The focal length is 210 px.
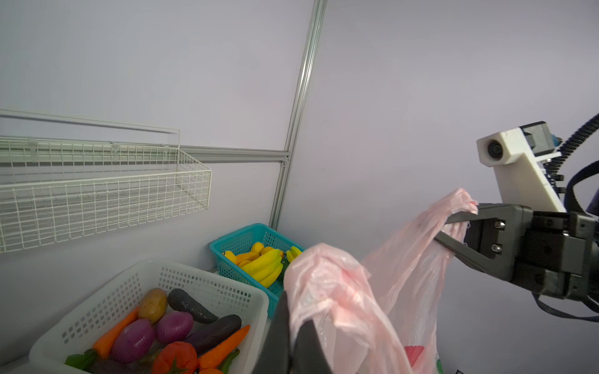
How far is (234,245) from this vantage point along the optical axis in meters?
0.759

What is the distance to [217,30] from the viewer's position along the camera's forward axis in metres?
0.498

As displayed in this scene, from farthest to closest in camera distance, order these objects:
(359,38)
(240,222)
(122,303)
(240,222)
(359,38)
(122,303)

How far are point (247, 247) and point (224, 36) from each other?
2.120ft

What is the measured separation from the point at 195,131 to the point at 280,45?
14.57 inches

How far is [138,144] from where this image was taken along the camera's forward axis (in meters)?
0.443

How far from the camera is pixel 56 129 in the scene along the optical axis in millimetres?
349

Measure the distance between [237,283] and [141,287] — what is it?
24.0 cm

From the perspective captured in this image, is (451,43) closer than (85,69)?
No

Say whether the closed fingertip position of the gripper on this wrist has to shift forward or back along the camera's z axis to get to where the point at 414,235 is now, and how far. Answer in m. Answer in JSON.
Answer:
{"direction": "forward", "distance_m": 0.104}

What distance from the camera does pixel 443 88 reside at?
553mm

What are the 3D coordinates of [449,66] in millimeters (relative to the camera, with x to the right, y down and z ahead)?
(400, -284, 541)

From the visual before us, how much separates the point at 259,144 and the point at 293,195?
255 millimetres

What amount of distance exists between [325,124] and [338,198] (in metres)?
0.254

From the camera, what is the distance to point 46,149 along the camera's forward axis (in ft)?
1.107

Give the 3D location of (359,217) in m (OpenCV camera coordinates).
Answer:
(0.223, 0.106, 0.719)

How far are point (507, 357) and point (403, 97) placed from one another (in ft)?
2.255

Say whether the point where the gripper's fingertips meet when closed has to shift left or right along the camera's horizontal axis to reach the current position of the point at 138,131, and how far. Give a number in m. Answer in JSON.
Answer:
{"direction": "left", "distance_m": 0.325}

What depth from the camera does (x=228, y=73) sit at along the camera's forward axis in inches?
21.84

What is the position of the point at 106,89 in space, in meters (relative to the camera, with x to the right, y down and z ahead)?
(-0.341, -0.160, 0.381)

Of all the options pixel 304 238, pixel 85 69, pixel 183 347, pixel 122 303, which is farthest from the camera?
pixel 304 238

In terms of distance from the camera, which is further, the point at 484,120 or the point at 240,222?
the point at 240,222

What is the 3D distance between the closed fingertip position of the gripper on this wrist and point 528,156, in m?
0.258

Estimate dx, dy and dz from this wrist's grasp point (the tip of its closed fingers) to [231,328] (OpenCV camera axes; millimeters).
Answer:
(-148, 270, 406)

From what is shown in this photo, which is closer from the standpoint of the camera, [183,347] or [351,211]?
[183,347]

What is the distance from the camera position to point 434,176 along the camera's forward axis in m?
0.585

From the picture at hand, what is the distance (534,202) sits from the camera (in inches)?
8.00
